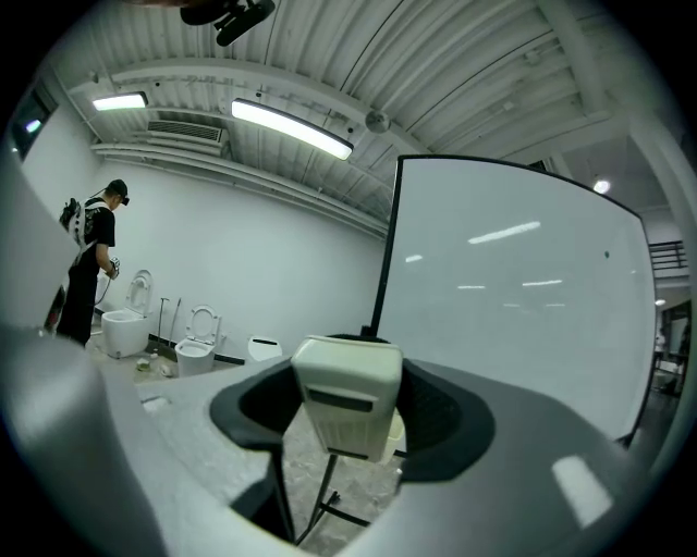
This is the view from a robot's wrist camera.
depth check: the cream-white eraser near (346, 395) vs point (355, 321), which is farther Point (355, 321).
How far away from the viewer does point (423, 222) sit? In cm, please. 41.4 cm.
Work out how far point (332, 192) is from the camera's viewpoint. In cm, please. 249.8 cm.
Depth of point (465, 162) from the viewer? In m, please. 0.399 m.
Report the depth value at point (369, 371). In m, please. 0.064 m.
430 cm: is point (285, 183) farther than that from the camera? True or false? False.
